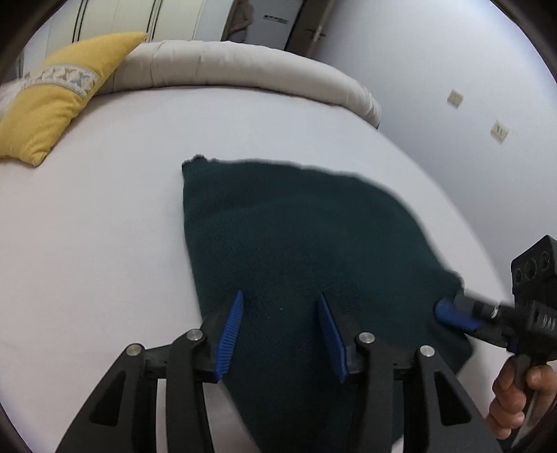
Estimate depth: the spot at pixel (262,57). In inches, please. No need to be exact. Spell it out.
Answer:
seventeen inches
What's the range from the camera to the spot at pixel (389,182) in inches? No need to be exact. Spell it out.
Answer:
thirteen inches
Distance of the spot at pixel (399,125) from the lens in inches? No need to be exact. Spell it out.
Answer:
forty-three inches
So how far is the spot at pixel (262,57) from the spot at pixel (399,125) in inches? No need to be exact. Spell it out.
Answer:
forty-four inches
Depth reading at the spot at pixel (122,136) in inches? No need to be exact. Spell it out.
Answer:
nine inches
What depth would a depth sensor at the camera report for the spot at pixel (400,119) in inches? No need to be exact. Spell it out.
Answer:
forty-two inches
